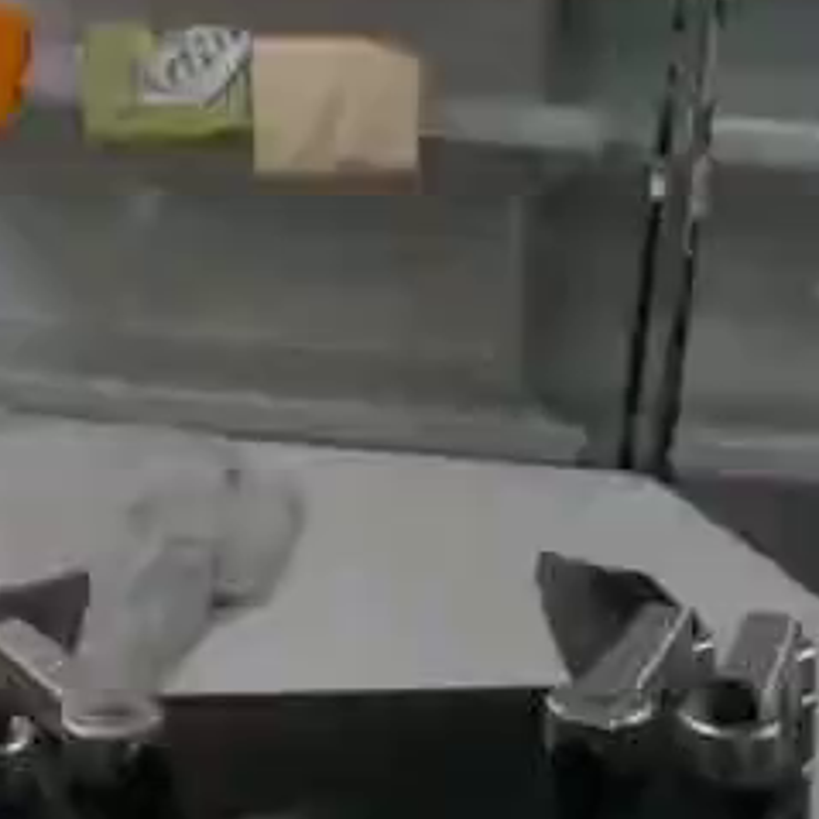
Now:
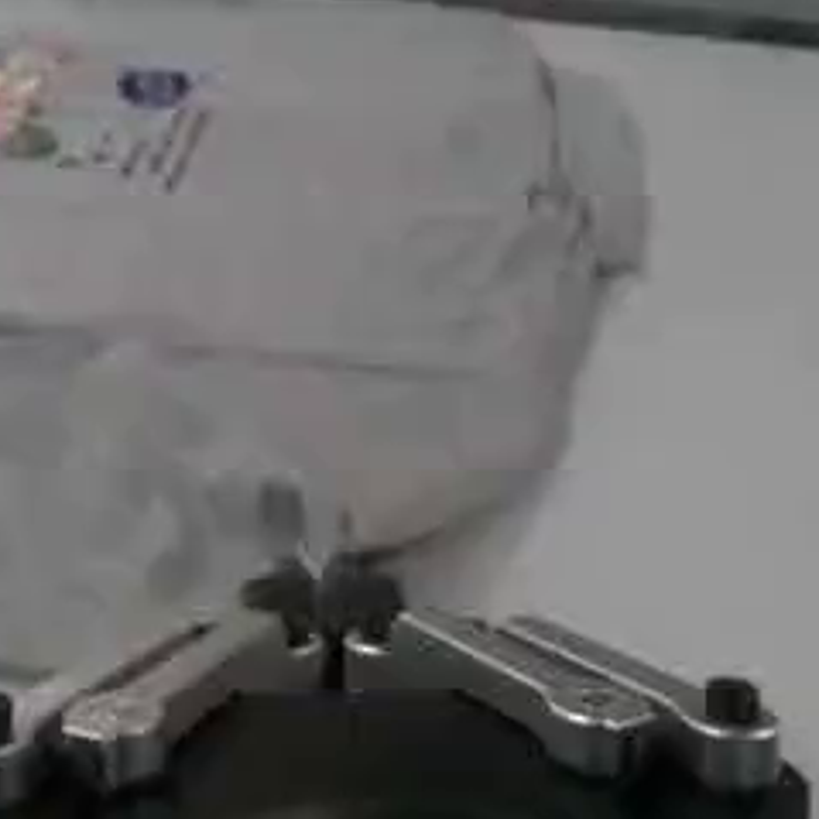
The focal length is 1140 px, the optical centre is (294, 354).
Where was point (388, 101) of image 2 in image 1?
[92, 489]
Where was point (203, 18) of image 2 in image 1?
out of view
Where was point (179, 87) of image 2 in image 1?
out of view
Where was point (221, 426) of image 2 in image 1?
out of view
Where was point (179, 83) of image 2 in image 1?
out of view
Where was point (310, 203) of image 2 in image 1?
out of view
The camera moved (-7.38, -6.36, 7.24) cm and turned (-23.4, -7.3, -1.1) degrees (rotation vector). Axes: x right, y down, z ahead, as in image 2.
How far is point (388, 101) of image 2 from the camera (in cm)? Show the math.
In image 1: (92, 489)
Lens distortion: small
With the camera's turn undone = (92, 489) rotated by (23.4, 7.3, 1.1) degrees = (239, 11)
Shift in x = 239 - 388 = -149 px
Pixels from centre = 239 - 294 = -55 px
Depth = (focal length × move right - pixels from centre × move ahead) / shift = (1140 × (-7.38) - (-55) × 7.24) / (-149) = (-8413.2 - (-398.2)) / (-149) = -8015 / (-149) = 53.8 cm
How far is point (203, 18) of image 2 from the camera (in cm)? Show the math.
In image 1: out of view, so can't triangulate
Depth ≈ 63.0 cm
